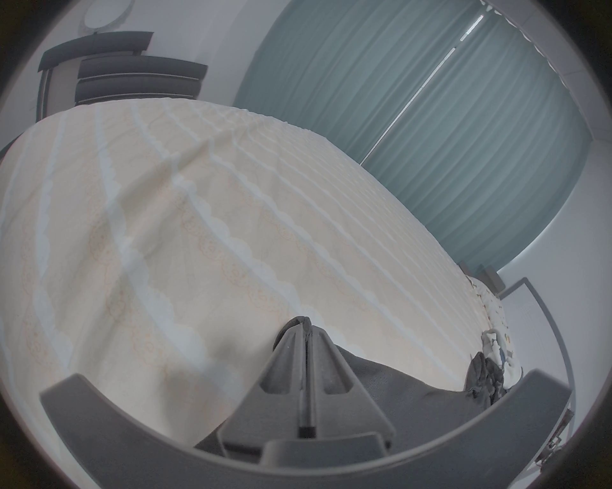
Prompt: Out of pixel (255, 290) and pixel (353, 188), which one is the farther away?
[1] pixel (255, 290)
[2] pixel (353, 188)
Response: [2]

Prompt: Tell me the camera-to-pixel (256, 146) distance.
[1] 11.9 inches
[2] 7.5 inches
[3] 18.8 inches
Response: [1]

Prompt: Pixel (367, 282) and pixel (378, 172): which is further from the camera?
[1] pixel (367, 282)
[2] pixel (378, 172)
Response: [2]

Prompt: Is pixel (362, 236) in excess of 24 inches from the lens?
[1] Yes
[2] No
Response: [2]

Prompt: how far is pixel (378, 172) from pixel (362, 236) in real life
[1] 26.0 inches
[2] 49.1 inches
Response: [2]

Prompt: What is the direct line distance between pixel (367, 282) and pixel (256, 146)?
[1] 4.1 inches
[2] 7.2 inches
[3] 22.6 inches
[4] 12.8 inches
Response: [4]

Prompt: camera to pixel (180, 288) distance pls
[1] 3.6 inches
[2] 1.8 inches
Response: [1]

